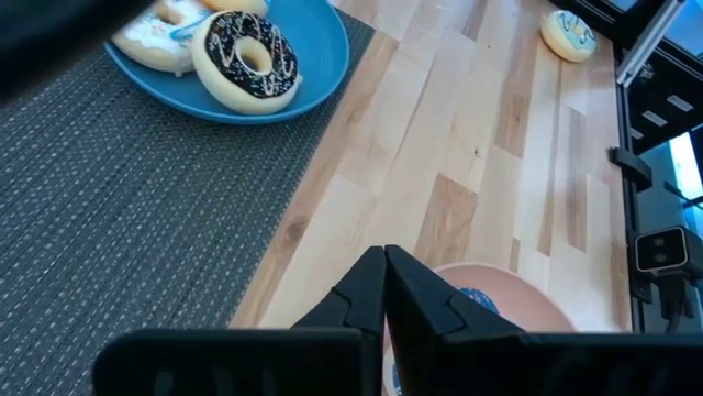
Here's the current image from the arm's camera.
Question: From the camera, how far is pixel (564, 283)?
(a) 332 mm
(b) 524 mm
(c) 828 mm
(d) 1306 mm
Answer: a

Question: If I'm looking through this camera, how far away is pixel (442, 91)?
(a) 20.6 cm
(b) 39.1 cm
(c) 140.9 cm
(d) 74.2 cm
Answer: b

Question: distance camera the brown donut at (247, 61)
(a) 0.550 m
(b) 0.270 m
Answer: b

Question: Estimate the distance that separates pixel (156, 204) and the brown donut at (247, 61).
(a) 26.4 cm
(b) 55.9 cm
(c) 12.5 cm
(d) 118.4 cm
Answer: c

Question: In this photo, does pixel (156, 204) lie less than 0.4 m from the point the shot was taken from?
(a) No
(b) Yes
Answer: b

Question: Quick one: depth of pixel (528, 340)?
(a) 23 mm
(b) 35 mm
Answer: b

